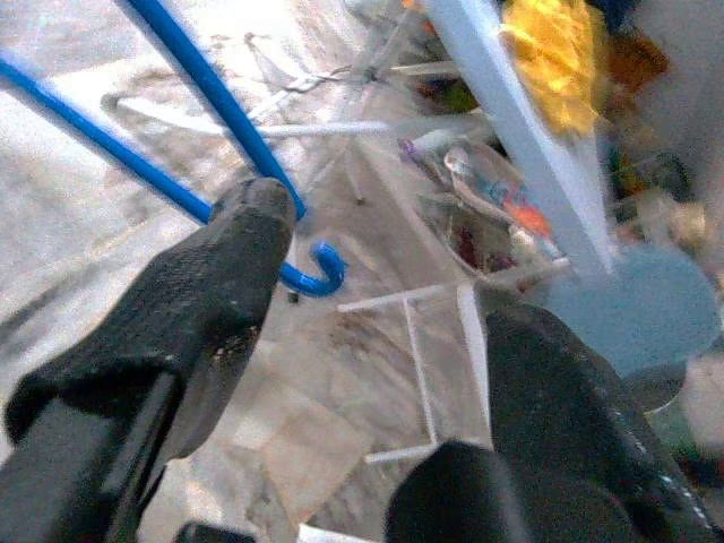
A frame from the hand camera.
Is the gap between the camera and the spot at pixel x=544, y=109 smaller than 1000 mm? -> Yes
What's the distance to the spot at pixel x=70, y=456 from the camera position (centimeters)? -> Around 5 cm
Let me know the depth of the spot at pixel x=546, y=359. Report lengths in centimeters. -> Around 8 cm
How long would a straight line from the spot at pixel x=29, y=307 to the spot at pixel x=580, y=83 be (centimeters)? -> Around 87 cm
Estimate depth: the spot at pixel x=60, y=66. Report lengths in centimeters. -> Around 83 cm
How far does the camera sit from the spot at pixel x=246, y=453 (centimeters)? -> Around 89 cm
